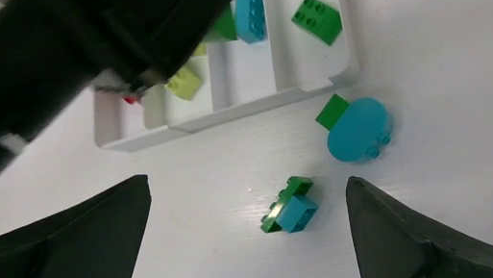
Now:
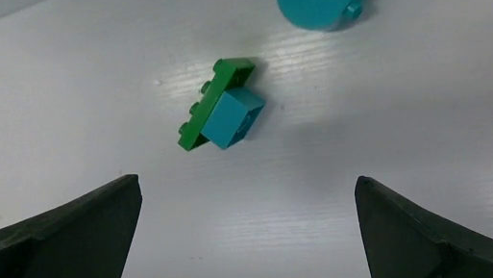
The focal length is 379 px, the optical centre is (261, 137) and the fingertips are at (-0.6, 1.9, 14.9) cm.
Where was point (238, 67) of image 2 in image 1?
[302, 182]
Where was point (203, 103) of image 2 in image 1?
[278, 202]
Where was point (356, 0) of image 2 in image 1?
[373, 146]
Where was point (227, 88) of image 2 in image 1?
[294, 194]
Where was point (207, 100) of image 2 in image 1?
[281, 201]
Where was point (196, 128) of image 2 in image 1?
[272, 218]
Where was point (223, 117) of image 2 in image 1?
[290, 212]
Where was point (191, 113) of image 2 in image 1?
[270, 208]
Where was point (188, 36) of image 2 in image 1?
[273, 162]
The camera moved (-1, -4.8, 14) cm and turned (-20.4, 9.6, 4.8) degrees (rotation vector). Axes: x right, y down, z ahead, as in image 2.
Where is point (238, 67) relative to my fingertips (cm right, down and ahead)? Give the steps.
In image 1: (302, 182)
Lens distortion: small
With the camera's turn undone = (302, 182) rotated by (20.4, -9.6, -4.8) degrees = (236, 44)
Parallax in y = 44 − 67 = -23 px
Pixels from centre = 44 − 137 = -93 px
Depth = (focal length × move down − pixels from centre × move ahead) / parallax = (379 × (-4.8) − (-93) × 14) / (-23) = (-1819.2 − (-1302)) / (-23) = -517.2 / (-23) = 22.5 cm
Right of the camera = (x − centre x) × depth / focal length = (238 − 261) × 22.5 / 379 = -1.4 cm
Down from the camera = (y − centre y) × depth / focal length = (67 − 137) × 22.5 / 379 = -4.2 cm
From the fingertips = (right, down, depth) − fingertips = (-1.4, -4.2, 22.5) − (-0.6, 1.9, 14.9) = (-0.8, -6.1, 7.6) cm
Is that point where the fingertips would close? no
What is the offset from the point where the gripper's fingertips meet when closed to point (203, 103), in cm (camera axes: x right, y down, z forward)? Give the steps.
In image 1: (278, 202)
Lens distortion: small
With the camera's turn undone = (278, 202) rotated by (20.4, -9.6, -4.8) degrees = (213, 66)
Parallax in y = 66 − 103 = -37 px
Pixels from centre = 66 − 137 = -71 px
Depth = (focal length × move down − pixels from centre × move ahead) / parallax = (379 × (-4.8) − (-71) × 14) / (-37) = (-1819.2 − (-994)) / (-37) = -825.2 / (-37) = 22.3 cm
Right of the camera = (x − centre x) × depth / focal length = (203 − 261) × 22.3 / 379 = -3.4 cm
Down from the camera = (y − centre y) × depth / focal length = (103 − 137) × 22.3 / 379 = -2.0 cm
From the fingertips = (right, down, depth) − fingertips = (-3.4, -2.0, 22.3) − (-0.6, 1.9, 14.9) = (-2.8, -3.9, 7.4) cm
Is that point where the fingertips would close? no
